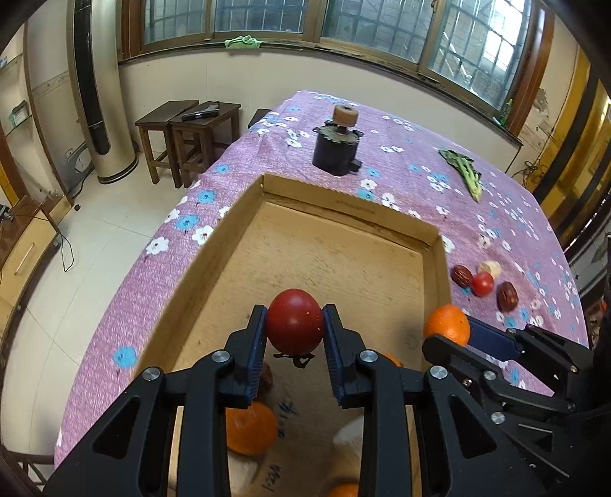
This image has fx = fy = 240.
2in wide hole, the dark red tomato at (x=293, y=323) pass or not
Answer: yep
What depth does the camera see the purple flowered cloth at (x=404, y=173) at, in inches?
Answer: Around 13.9in.
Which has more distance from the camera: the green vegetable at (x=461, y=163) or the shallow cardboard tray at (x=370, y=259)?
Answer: I'd go with the green vegetable.
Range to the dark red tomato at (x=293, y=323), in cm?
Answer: Approximately 10.3cm.
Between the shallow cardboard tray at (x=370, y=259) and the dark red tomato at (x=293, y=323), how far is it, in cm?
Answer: Best guess: 14.8cm.
